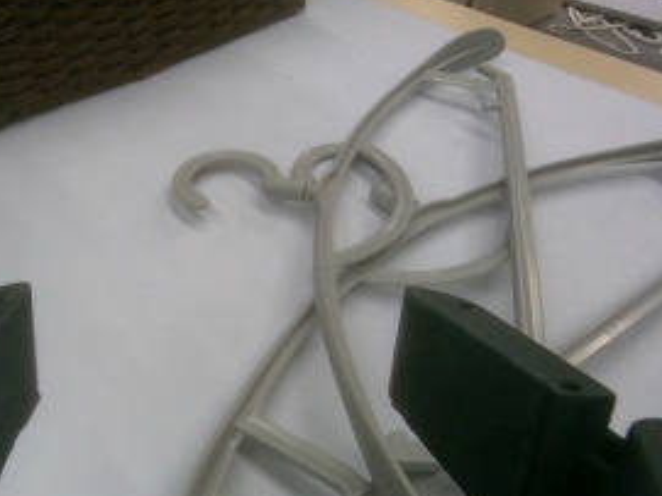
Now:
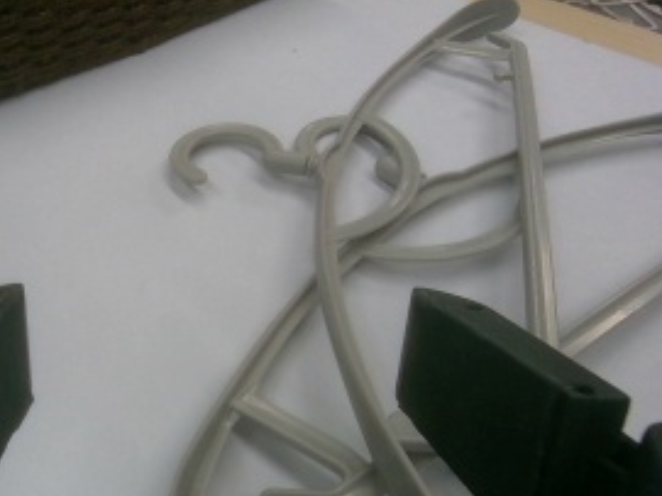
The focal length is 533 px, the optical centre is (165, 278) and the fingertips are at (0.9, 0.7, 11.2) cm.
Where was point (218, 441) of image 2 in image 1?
[223, 460]
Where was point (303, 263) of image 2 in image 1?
[302, 287]
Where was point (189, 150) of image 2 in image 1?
[191, 175]
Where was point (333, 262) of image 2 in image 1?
[331, 286]
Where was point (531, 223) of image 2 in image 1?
[519, 249]
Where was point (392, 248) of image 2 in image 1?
[387, 272]
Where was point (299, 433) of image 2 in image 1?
[301, 453]
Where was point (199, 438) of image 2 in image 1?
[205, 458]
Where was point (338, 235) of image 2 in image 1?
[336, 260]
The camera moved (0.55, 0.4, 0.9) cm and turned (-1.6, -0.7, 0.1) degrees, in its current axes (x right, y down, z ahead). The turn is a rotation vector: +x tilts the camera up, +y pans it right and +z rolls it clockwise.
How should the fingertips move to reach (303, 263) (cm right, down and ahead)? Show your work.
Same point in image 1: (302, 287)
Lens distortion: small
With the camera's turn undone = (302, 287) rotated by (1.6, 0.7, -0.1) degrees = (309, 272)
Shift in y = 272 - 263 = 9 px, too small to triangulate
Depth: about 26.3 cm
Right of the camera = (x - centre x) * depth / focal length = (303 - 165) * 26.3 / 533 = 6.8 cm
Down from the camera = (y - centre y) * depth / focal length = (263 - 278) * 26.3 / 533 = -0.7 cm
From the fingertips = (right, down, depth) - fingertips = (6.8, -0.7, 26.3) - (0.9, 0.7, 11.2) = (5.9, -1.4, 15.1) cm
If I closed now, would that point be between the fingertips? no
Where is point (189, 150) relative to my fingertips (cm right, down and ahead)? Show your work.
Same point in image 1: (191, 175)
Lens distortion: small
With the camera's turn undone = (191, 175) rotated by (1.6, 0.7, -0.1) degrees = (198, 159)
Shift in x = 198 - 189 = 9 px, too small to triangulate
Depth: about 31.5 cm
Right of the camera = (x - centre x) * depth / focal length = (189 - 165) * 31.5 / 533 = 1.4 cm
Down from the camera = (y - centre y) * depth / focal length = (150 - 278) * 31.5 / 533 = -7.6 cm
From the fingertips = (right, down, depth) - fingertips = (1.4, -7.6, 31.5) - (0.9, 0.7, 11.2) = (0.5, -8.3, 20.3) cm
If I closed now, would that point be between the fingertips? no
